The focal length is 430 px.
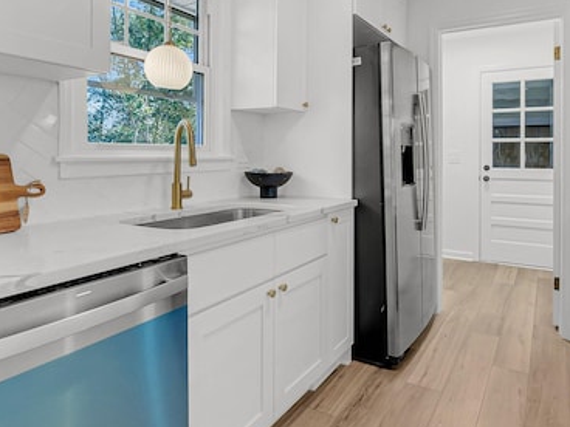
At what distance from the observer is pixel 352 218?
2.43 meters

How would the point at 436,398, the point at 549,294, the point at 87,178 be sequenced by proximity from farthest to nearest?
the point at 549,294 > the point at 436,398 > the point at 87,178

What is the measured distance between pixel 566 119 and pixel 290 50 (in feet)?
5.91

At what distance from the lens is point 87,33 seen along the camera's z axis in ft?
4.58

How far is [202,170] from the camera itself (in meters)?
2.31

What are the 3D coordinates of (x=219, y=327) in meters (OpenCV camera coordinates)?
(-0.21, 0.37, 1.52)

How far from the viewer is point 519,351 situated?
2.57 metres

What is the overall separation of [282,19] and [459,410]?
213 cm

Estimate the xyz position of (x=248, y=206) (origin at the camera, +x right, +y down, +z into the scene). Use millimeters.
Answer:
(-176, -44, 2208)

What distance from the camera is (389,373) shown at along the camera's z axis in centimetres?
240

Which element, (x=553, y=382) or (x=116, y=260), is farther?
(x=553, y=382)

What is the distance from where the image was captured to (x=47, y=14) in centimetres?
129

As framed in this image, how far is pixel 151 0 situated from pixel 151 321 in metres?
1.55

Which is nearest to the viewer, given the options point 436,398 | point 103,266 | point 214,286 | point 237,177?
point 103,266

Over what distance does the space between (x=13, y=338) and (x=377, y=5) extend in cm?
251

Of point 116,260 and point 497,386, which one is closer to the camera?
point 116,260

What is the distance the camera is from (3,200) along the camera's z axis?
4.77 ft

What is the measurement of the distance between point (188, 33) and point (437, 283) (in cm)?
236

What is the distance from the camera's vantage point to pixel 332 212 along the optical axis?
2.19 metres

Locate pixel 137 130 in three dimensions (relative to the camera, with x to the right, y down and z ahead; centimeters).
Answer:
(-68, -39, 203)

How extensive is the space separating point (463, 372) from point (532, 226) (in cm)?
250

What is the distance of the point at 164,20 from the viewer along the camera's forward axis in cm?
210
